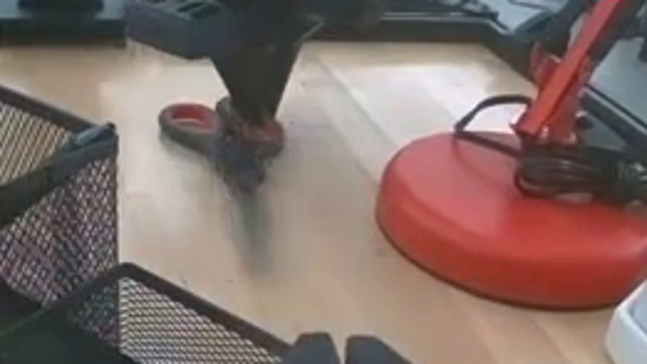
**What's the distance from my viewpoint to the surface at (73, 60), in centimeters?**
58.9 centimeters

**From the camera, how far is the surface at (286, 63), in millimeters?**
502 millimeters

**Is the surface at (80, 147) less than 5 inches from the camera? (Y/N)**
N

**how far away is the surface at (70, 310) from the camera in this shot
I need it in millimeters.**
263 millimeters

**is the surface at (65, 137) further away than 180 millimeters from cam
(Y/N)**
Y

